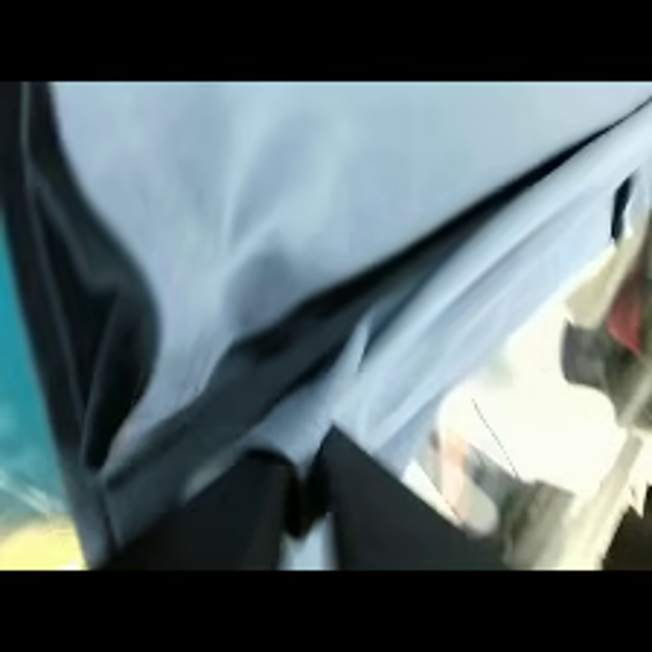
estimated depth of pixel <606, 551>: 790 mm
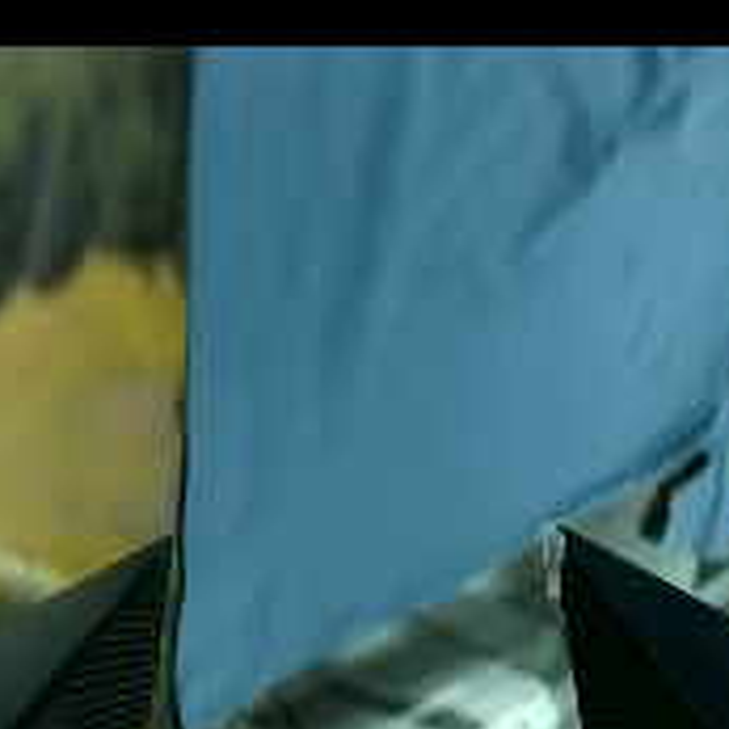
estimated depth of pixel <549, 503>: 535 mm
